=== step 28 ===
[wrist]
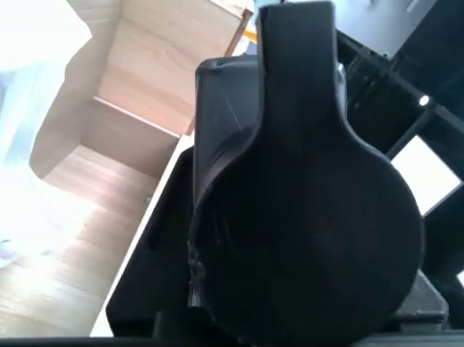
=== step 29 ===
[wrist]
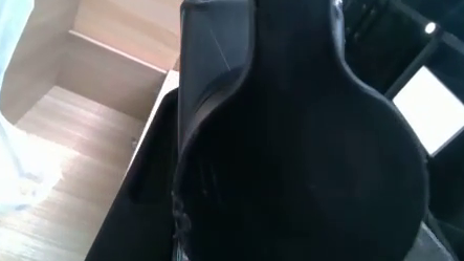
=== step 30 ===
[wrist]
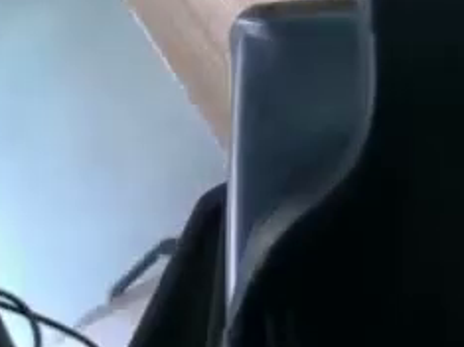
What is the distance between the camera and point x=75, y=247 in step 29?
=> 52.0 cm
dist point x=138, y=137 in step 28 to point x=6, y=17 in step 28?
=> 55.7 cm
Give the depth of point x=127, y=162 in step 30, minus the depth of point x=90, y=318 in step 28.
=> 93.8 cm
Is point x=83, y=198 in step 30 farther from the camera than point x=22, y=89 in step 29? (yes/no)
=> yes
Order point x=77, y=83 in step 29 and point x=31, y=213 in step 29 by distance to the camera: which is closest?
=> point x=31, y=213 in step 29
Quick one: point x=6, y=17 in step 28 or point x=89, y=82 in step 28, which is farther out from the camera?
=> point x=89, y=82 in step 28
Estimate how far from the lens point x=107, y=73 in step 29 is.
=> 76.8 cm
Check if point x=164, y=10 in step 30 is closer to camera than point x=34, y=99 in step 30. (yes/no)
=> yes
